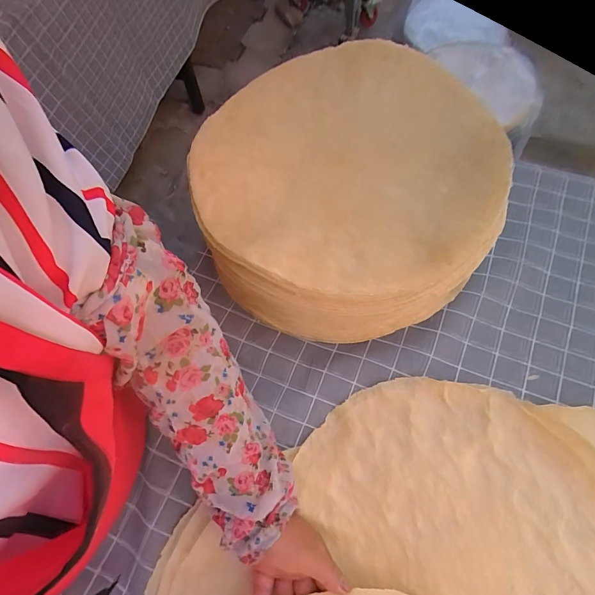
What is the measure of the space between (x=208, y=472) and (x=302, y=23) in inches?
91.20

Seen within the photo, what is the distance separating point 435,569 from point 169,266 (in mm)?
401

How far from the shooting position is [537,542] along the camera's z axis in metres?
0.39

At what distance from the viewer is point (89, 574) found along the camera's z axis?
412 millimetres

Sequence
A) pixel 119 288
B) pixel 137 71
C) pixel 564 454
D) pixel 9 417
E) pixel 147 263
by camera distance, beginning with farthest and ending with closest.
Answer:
pixel 137 71, pixel 564 454, pixel 147 263, pixel 119 288, pixel 9 417

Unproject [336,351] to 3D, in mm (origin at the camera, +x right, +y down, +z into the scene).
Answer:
(52, 72, 487)

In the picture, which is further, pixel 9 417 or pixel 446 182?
pixel 446 182

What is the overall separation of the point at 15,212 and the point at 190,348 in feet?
0.54

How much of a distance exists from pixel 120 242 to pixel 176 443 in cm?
20.0

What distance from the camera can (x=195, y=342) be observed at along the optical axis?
0.30 m

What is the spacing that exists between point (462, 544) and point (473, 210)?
0.36 metres

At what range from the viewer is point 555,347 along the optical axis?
48.2 centimetres

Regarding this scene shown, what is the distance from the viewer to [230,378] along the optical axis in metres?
0.33

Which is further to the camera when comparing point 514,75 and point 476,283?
point 514,75

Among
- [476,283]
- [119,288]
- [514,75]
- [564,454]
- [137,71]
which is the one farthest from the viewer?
[137,71]

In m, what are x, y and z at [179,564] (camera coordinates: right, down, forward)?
(-0.130, 0.294, 0.401)

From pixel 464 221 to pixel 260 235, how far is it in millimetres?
219

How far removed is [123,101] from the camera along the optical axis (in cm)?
111.6

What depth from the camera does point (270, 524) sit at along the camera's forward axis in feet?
1.11

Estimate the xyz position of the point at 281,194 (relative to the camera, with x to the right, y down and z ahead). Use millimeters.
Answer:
(-19, -123, 432)

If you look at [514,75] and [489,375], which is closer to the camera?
[489,375]

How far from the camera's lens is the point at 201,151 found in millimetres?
445

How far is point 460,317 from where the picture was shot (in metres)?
0.49
